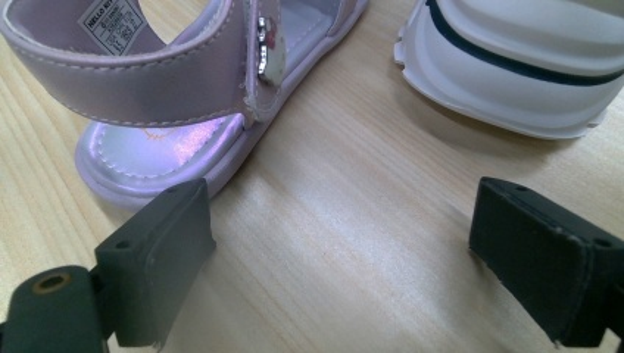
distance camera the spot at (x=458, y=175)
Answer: About 11.2 centimetres.
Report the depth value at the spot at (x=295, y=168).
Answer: About 11.4 centimetres.
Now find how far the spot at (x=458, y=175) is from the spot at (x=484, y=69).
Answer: About 3.5 centimetres.
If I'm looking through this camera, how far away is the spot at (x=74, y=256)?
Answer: About 9.9 centimetres.
